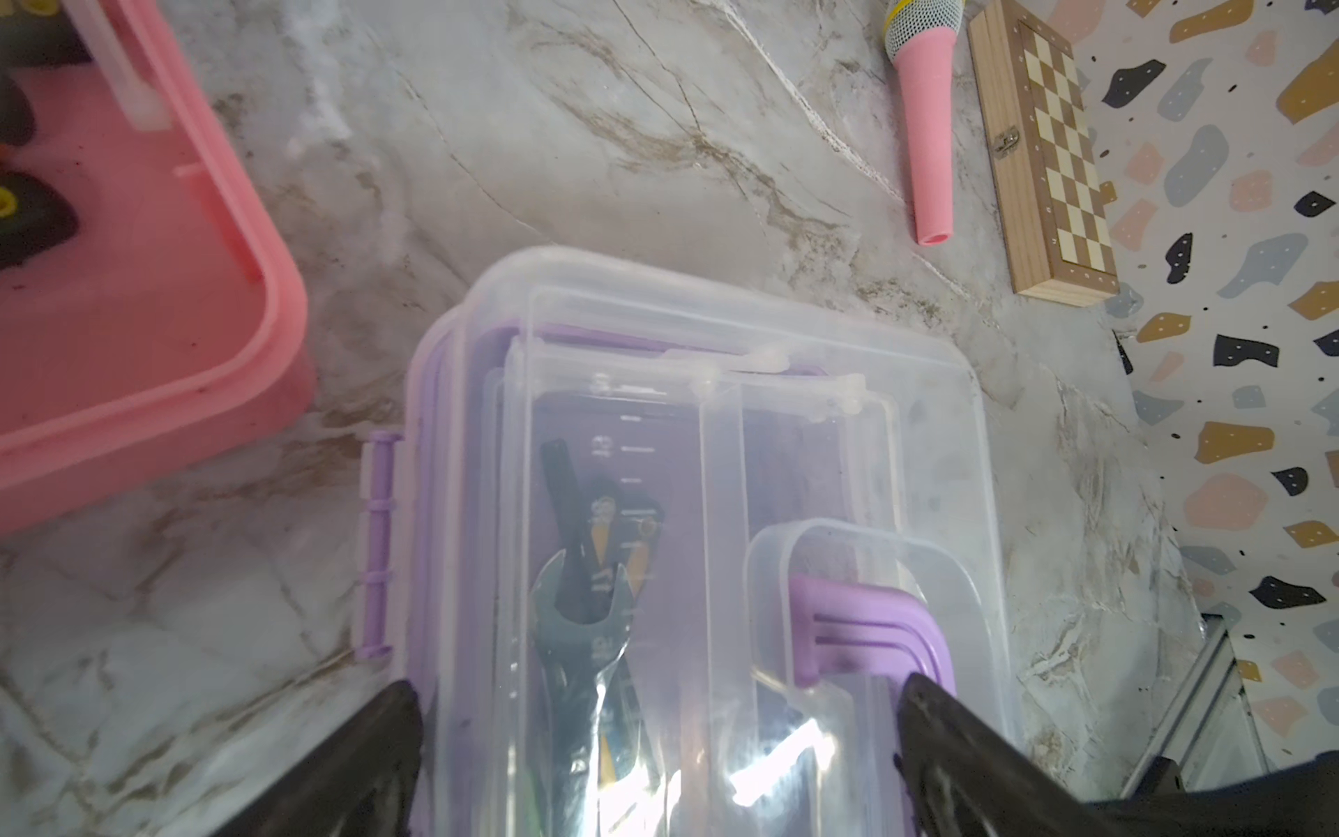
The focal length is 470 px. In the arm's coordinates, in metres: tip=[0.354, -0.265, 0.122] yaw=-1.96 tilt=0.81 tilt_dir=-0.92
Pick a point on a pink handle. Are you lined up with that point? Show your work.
Pink handle: pixel (923, 62)
Spot straight below the gripper: (536, 624)
Offset right in the picture: about 0.240 m
Offset up in the picture: about 0.334 m
Picture right, in the arm's axes = (cos(yaw), sin(yaw)) = (cos(-1.96), sin(-1.96)) = (-0.379, -0.925)
Picture up, in the arm's axes = (-sin(yaw), cos(yaw)) = (0.925, -0.379)
Move = offset right * picture right + offset up * picture up = 0.240 * (-0.379, -0.925) + 0.334 * (0.925, -0.379) = (0.218, -0.349) m
Target = tip + move = (0.354, -0.265) + (0.218, -0.349) = (0.572, -0.614) m
Length of the move = sqrt(0.218^2 + (-0.349)^2) = 0.411 m
Lined up (within 0.02 m)? 0.411 >= 0.02, so no
